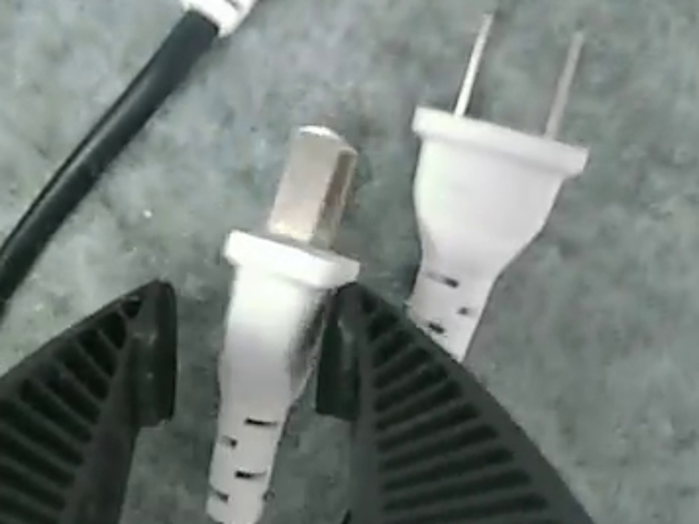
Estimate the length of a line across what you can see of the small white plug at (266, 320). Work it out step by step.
Actual span: about 5.1 cm
Endpoints: (212, 457), (339, 138)
Span in pixels = sqrt((339 - 212)^2 + (457 - 138)^2) = 343 px
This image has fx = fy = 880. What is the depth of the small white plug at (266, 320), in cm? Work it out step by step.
Depth = focal length * actual span / span in pixels = 880 * 5.1 / 343 = 13.1 cm
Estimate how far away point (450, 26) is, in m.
0.15
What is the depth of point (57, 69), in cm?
13.5
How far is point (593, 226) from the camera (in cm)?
15.2
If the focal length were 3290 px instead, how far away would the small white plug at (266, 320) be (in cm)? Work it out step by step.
Depth = focal length * actual span / span in pixels = 3290 * 5.1 / 343 = 48.9 cm
